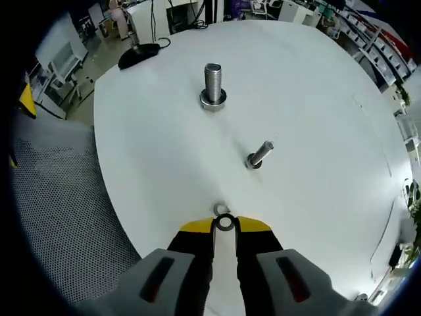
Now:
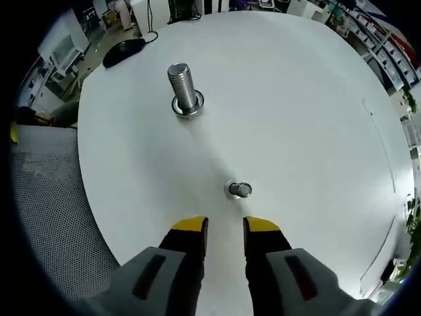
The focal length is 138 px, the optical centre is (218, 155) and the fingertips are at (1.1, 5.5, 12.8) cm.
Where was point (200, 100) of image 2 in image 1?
[223, 95]
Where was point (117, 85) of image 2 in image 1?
[137, 84]
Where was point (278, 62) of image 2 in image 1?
[277, 64]
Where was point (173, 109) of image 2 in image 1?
[201, 101]
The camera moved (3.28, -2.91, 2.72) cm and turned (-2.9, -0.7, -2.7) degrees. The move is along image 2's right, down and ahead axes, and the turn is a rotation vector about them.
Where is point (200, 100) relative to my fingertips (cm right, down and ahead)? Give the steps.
In image 1: (223, 95)
Lens distortion: too large to triangulate
Estimated depth: about 14.6 cm
Right of the camera: about -2.1 cm
Down from the camera: about -6.2 cm
From the fingertips = (right, down, depth) - fingertips = (-2.1, -6.2, 14.6) - (1.1, 5.5, 12.8) = (-3.2, -11.7, 1.8) cm
Would closing now pinch that exact spot? no
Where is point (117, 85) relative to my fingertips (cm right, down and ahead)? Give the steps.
In image 1: (137, 84)
Lens distortion: too large to triangulate
Estimated depth: about 17.3 cm
Right of the camera: about -18.1 cm
Down from the camera: about -12.5 cm
From the fingertips = (right, down, depth) - fingertips = (-18.1, -12.5, 17.3) - (1.1, 5.5, 12.8) = (-19.2, -18.0, 4.5) cm
Would closing now pinch that exact spot? no
